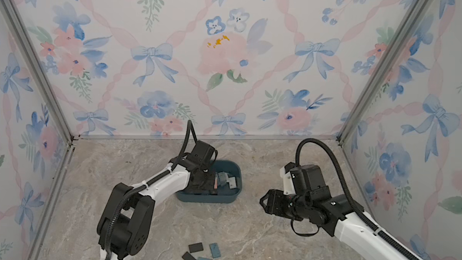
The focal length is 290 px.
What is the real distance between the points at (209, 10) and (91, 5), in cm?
35.4
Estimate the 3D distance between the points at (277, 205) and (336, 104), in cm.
63.2
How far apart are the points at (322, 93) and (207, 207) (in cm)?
62.3
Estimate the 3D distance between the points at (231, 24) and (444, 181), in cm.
75.0
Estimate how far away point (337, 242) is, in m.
0.933
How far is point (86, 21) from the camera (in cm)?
89.3
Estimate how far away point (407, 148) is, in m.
0.909
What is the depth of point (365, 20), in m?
0.887
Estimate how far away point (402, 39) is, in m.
0.893
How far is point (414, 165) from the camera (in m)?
0.886
